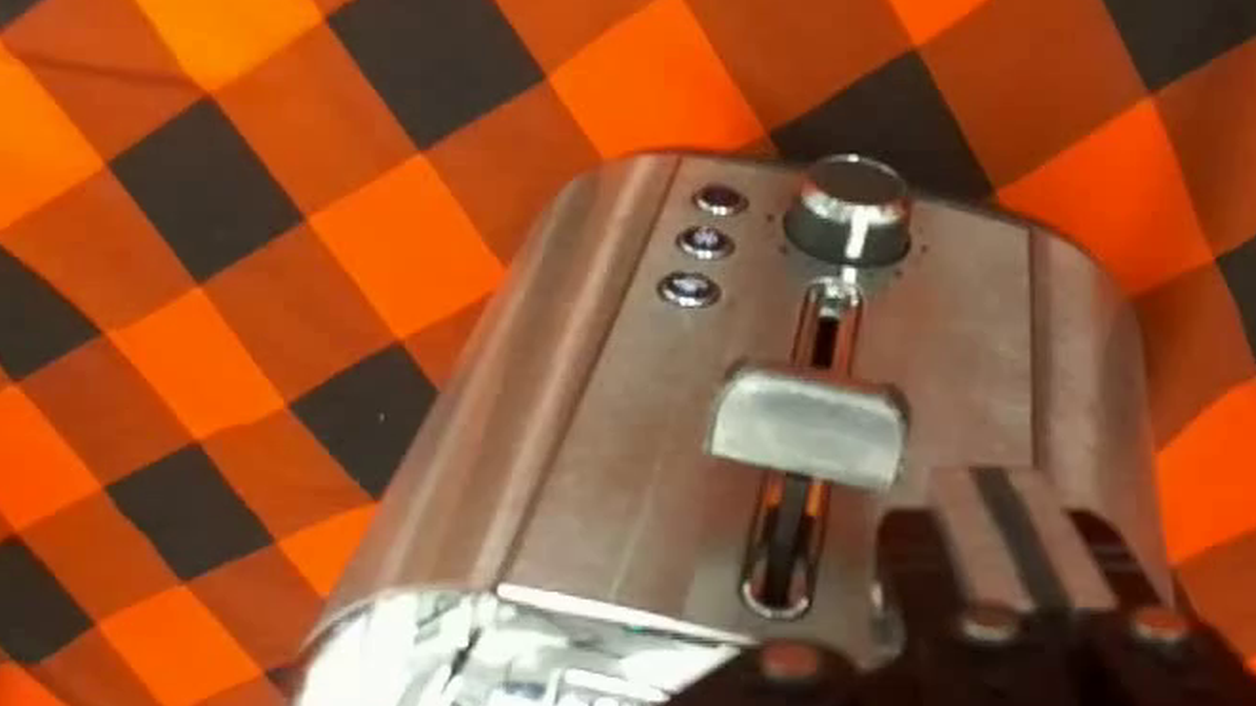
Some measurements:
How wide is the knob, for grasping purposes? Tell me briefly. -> A grasp on the knob requires a jaw opening of about 0.025 m.
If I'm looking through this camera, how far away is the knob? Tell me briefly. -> The camera sees the knob at a depth of 0.278 m.
